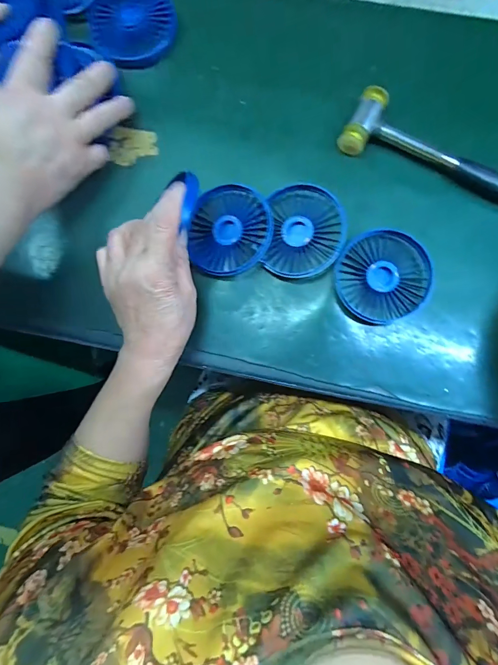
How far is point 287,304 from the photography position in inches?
13.29

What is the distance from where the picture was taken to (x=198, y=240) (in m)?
0.34

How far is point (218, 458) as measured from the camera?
0.871ft

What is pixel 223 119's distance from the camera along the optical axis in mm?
359

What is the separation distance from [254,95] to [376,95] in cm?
12.1

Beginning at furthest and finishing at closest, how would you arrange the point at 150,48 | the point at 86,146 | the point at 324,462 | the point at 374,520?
the point at 150,48 > the point at 86,146 > the point at 324,462 > the point at 374,520

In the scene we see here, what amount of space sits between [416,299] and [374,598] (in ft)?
0.80

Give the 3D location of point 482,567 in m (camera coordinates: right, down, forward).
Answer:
(0.140, 0.140, 0.207)

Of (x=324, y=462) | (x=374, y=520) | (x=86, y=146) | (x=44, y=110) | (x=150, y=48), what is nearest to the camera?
(x=374, y=520)

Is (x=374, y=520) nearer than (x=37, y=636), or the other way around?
(x=37, y=636)

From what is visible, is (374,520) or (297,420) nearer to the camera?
(374,520)

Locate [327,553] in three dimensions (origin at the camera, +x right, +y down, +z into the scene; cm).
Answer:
(4.3, 12.1, 18.9)

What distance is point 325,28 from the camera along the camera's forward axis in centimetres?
35.2

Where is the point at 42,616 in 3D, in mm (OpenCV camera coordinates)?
(-100, 138, 168)

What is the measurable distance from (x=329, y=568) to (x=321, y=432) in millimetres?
160

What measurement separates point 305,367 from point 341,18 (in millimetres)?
355

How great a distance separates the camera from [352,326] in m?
0.33

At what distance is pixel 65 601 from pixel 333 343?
0.876ft

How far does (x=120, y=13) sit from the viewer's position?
0.35m

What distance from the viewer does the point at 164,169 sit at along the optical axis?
0.36 meters

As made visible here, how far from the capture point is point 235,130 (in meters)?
0.36

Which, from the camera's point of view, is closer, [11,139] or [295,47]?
[11,139]

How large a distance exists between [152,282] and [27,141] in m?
0.16
